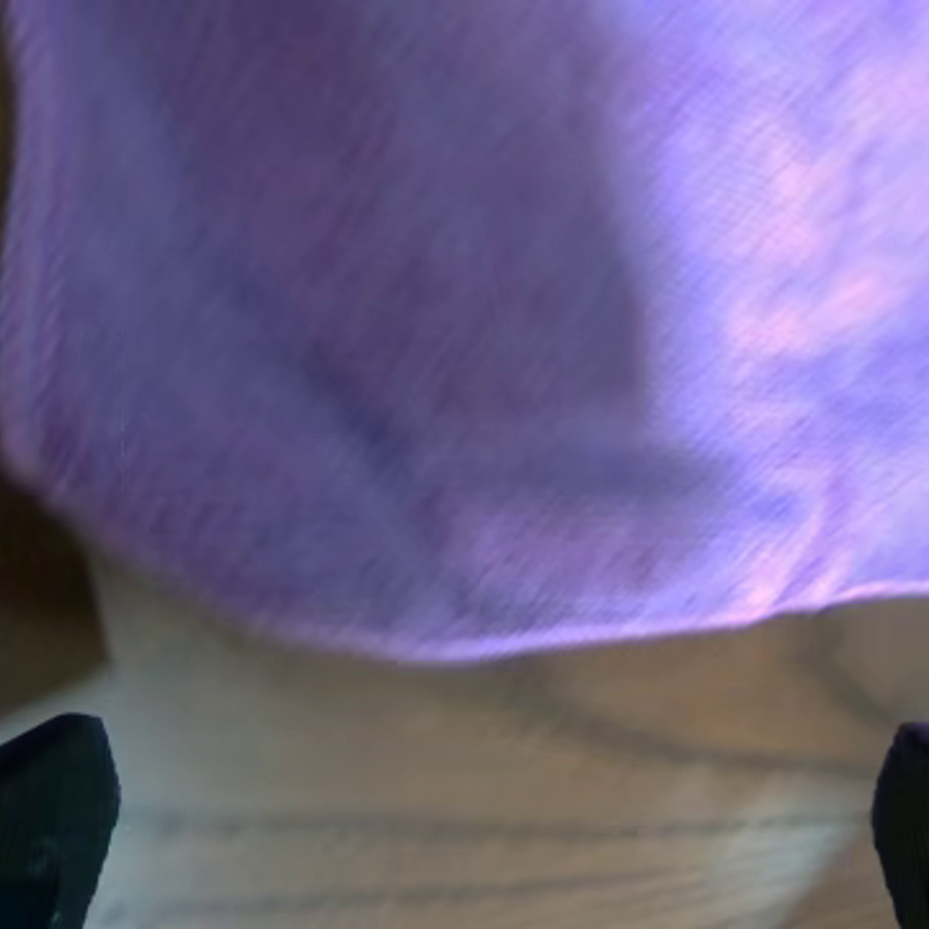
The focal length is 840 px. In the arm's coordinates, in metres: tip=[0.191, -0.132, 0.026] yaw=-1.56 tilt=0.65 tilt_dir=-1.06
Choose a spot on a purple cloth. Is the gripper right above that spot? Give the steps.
Purple cloth: at (569, 321)
Going straight down, the gripper lands at: (334, 649)
Offset right in the picture ≈ 0.040 m
Offset up in the picture ≈ 0.051 m
Picture right, in the arm's axes = (cos(yaw), sin(yaw)) = (cos(-1.56), sin(-1.56)) = (0.011, -1.000)
Picture up, in the arm's axes = (-sin(yaw), cos(yaw)) = (1.000, 0.011)
Move = offset right × picture right + offset up × picture up = 0.040 × (0.011, -1.000) + 0.051 × (1.000, 0.011) = (0.051, -0.039) m
Goal = tip + move = (0.191, -0.132) + (0.051, -0.039) = (0.242, -0.171) m
Distance to move = √(0.051² + (-0.039)²) = 0.064 m
Lined up (within 0.02 m)? 0.064 ≥ 0.02, so no
